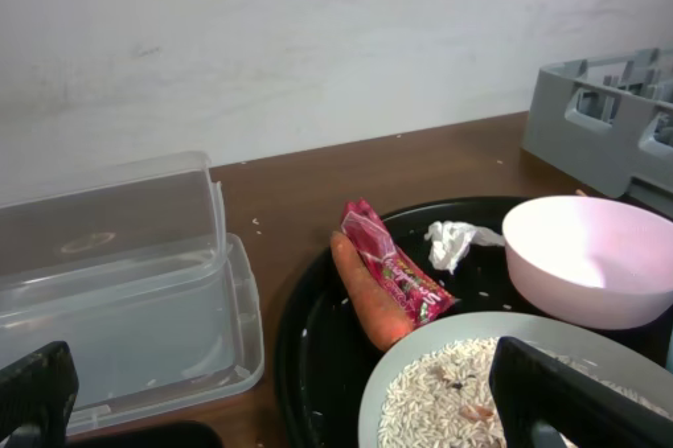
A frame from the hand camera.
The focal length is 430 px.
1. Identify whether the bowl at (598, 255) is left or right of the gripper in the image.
right
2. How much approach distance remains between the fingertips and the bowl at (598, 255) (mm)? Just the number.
225
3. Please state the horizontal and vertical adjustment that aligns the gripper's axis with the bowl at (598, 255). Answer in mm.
right 253, then down 112
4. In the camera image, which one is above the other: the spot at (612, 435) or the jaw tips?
the jaw tips
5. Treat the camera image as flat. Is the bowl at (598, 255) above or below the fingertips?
above
